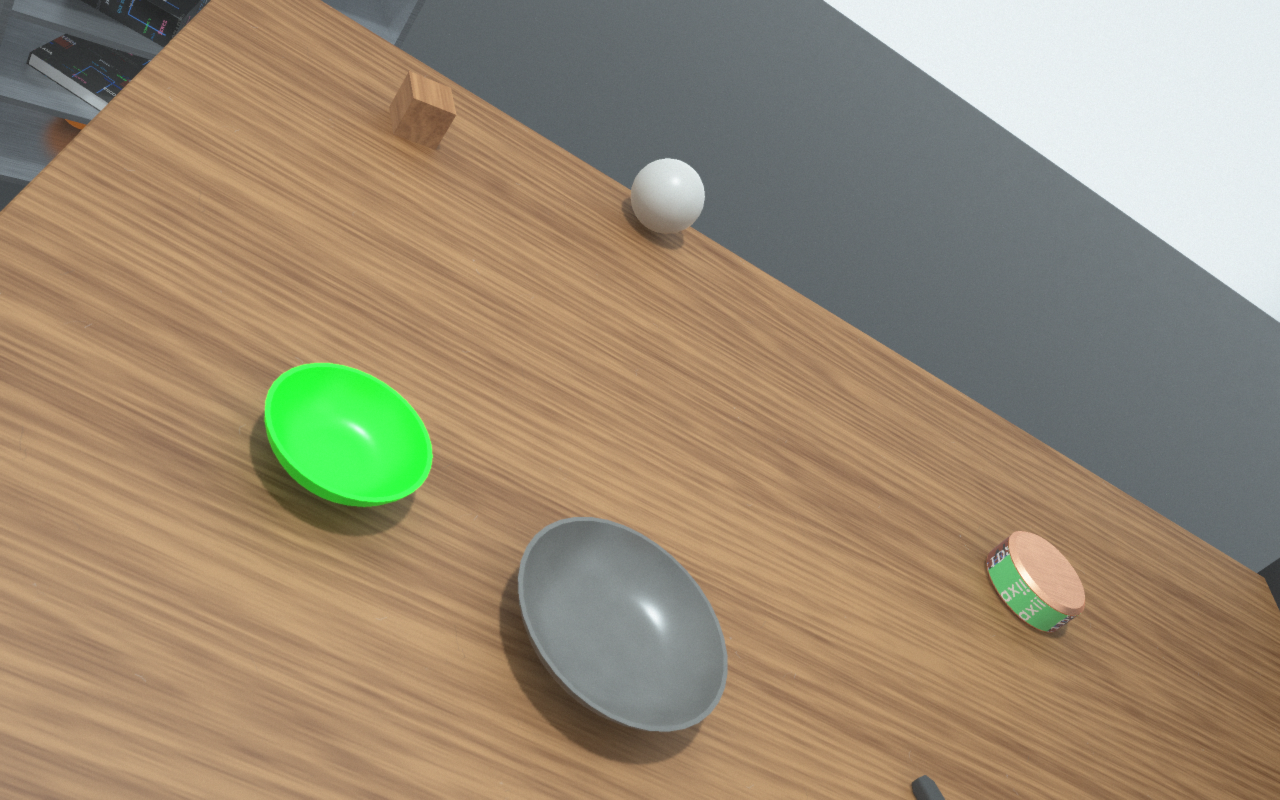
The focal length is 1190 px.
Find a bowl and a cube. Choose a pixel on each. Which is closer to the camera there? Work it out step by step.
Bowl: at (346, 435), depth ≈ 69.9 cm
Cube: at (422, 110), depth ≈ 93.9 cm
Comparison: 69.9 < 93.9
Closer to the camera: bowl
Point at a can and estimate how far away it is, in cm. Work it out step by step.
Location: (1035, 581)
Edges: (1004, 540), (1066, 623)
Apparent size = √((1066 - 1004)² + (623 - 540)²) = 104 px
Physical size ≈ 8.3 cm
Distance from the camera = focal length × physical size / apparent size = 1190 × 8.3 / 104 = 95.0 cm
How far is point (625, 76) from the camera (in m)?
3.369
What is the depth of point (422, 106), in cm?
93.6
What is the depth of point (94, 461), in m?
0.596
